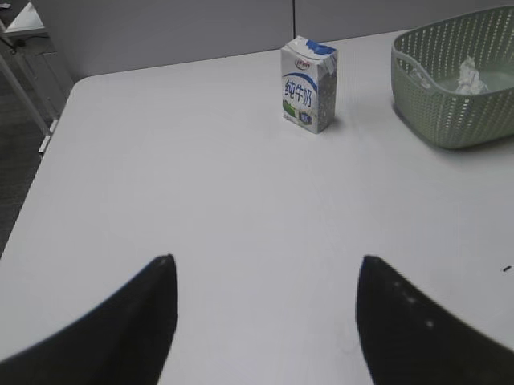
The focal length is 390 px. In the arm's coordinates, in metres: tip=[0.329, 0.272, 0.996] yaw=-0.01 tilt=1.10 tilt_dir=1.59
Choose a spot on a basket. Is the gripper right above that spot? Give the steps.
Basket: at (452, 119)
Where the gripper would land: below the picture
Offset right in the picture ≈ 0.189 m
Offset up in the picture ≈ 0.271 m
Picture right, in the arm's axes = (cos(yaw), sin(yaw)) = (cos(-0.01), sin(-0.01)) = (1.000, -0.010)
Picture up, in the arm's axes = (-sin(yaw), cos(yaw)) = (0.010, 1.000)
Move = offset right × picture right + offset up × picture up = 0.189 × (1.000, -0.010) + 0.271 × (0.010, 1.000) = (0.192, 0.269) m
Target = tip + move = (0.329, 0.272) + (0.192, 0.269) = (0.521, 0.541) m
Length of the move = √(0.192² + 0.269²) = 0.330 m
Lined up (within 0.02 m)? 0.330 ≥ 0.02, so no
